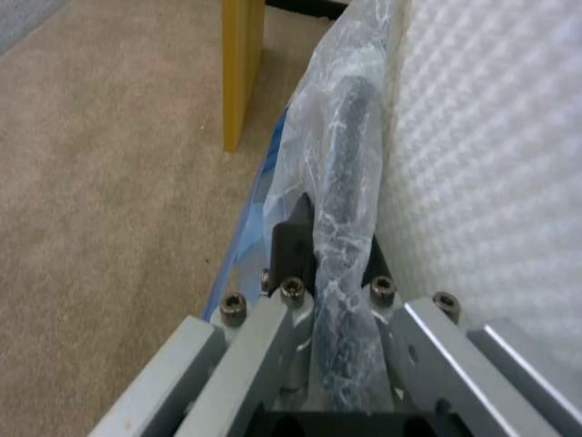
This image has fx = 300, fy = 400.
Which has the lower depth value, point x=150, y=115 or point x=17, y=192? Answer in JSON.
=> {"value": "point x=17, y=192"}
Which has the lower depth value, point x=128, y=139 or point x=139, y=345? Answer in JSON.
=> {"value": "point x=139, y=345"}
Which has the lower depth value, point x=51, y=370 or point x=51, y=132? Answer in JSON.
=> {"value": "point x=51, y=370"}
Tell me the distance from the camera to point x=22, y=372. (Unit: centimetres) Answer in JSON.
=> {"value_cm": 34.3}
